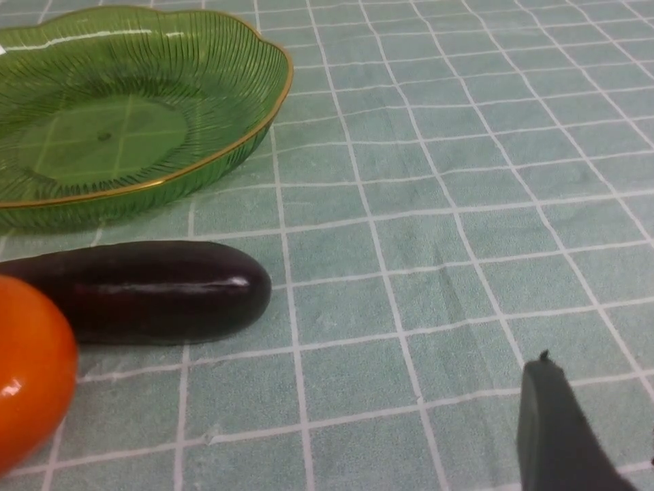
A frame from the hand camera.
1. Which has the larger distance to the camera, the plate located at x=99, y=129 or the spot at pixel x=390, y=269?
plate located at x=99, y=129
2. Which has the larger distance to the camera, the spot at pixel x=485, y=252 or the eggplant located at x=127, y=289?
spot at pixel x=485, y=252
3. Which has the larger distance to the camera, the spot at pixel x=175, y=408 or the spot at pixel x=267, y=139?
spot at pixel x=267, y=139
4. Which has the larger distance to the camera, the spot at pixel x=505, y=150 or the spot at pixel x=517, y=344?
spot at pixel x=505, y=150
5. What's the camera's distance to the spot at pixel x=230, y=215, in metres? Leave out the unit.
0.355
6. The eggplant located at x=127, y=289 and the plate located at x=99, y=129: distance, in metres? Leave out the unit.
0.207
